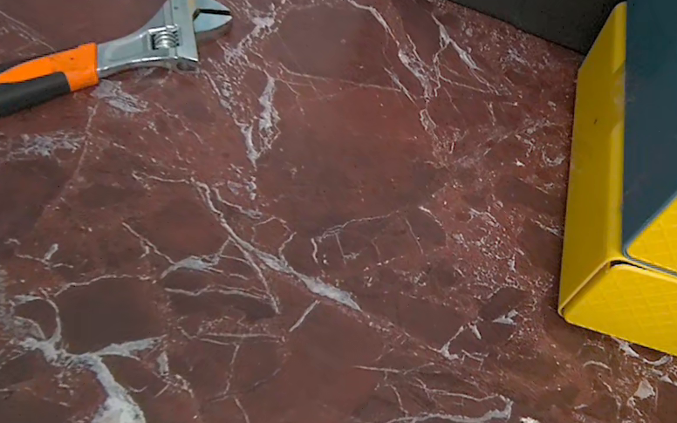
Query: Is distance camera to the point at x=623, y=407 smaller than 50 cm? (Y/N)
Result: Y
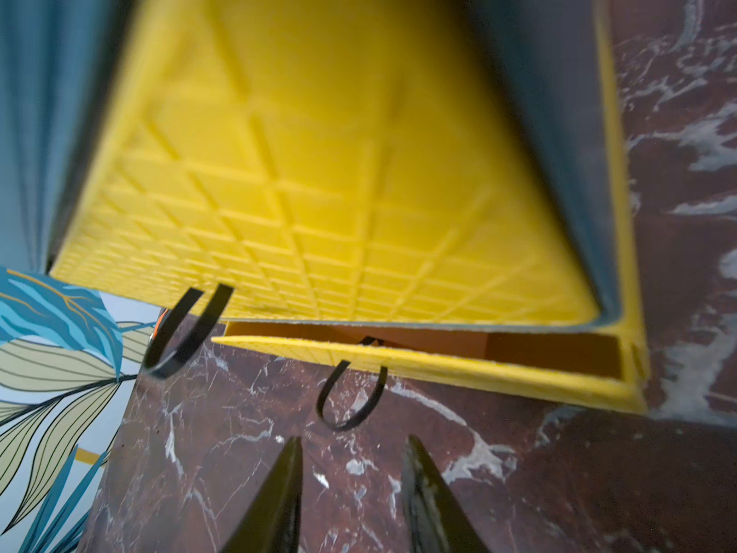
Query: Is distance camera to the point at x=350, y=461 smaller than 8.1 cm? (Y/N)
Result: N
